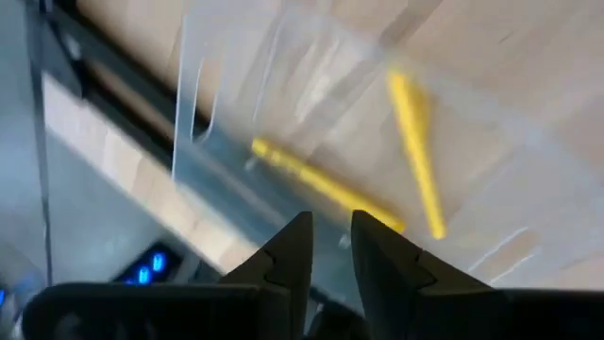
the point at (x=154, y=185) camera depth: 33.6 cm
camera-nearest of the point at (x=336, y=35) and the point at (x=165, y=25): the point at (x=336, y=35)
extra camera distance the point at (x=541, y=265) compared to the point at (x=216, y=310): 17.1 cm
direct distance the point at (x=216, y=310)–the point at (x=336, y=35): 18.1 cm
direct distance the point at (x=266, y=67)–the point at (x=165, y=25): 8.6 cm
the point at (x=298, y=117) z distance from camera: 22.0 cm
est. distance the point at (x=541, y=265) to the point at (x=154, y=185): 35.5 cm
